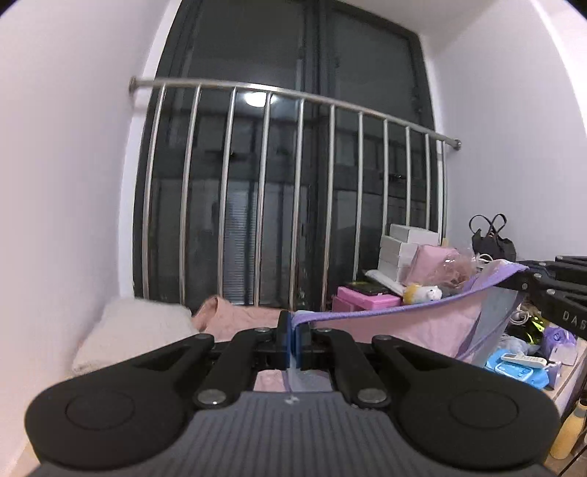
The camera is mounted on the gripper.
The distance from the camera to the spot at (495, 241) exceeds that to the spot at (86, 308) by 0.315 m.
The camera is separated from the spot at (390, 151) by 1.129 m.
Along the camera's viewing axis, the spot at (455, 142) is 1.167 m out.
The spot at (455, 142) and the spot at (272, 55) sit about 1.002 m from each other.
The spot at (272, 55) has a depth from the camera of 1.011 m.
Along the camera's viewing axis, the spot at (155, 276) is 0.907 m out.
